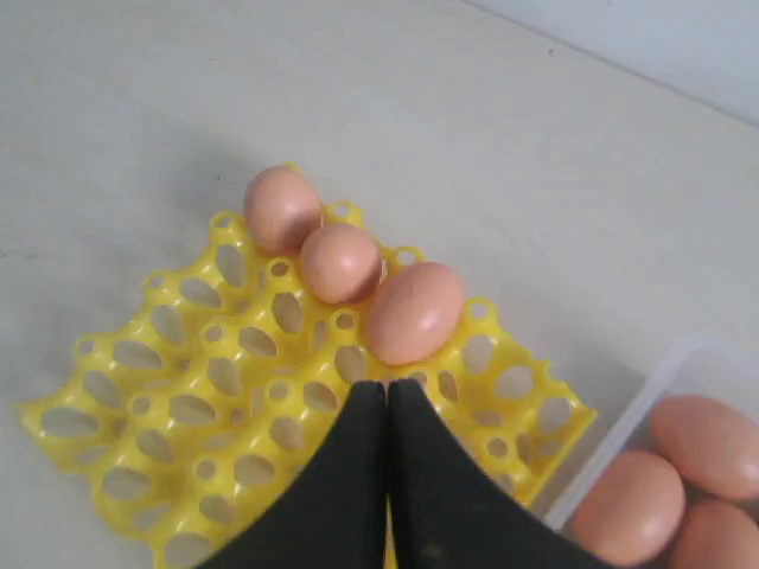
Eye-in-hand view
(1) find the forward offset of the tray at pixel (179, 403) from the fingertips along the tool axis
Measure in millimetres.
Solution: It's 161 millimetres.
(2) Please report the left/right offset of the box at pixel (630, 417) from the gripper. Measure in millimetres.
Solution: For the box at pixel (630, 417): 120 millimetres right.
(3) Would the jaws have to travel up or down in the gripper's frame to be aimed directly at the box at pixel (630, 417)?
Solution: You'd move down.
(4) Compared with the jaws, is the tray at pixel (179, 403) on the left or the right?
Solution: Hmm, left.
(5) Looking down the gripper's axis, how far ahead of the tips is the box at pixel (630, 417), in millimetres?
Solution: 134 millimetres.
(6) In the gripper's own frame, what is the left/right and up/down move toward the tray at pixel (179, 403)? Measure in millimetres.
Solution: It's 103 millimetres left and 103 millimetres down.
